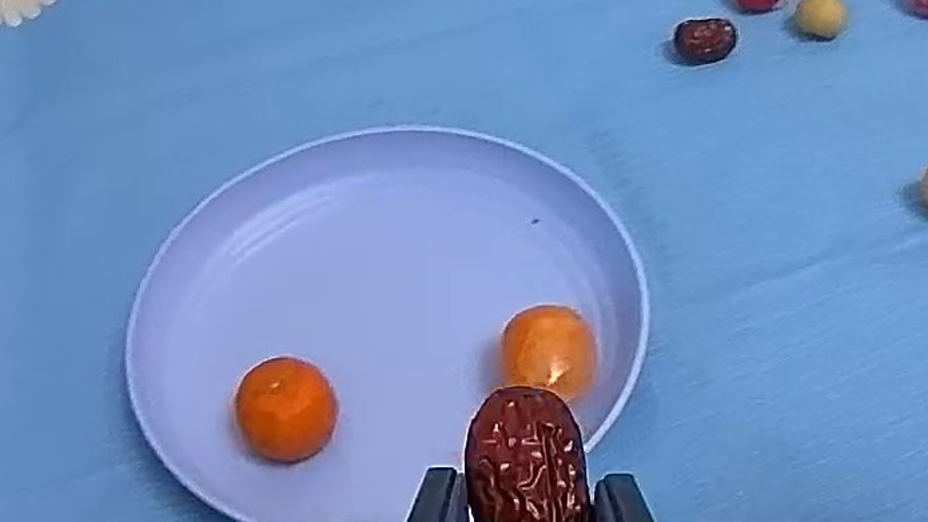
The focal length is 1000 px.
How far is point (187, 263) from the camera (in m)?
0.392
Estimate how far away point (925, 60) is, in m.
0.491
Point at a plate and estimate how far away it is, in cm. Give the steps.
Position in the image: (353, 218)
Opposite edges: (137, 425), (619, 220)
Apparent size = √((619 − 137)² + (425 − 220)²) = 524 px
Real size ≈ 20.1 cm
Depth = focal length × real size / apparent size = 1000 × 20.1 / 524 = 38.4 cm
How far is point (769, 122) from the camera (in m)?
0.465
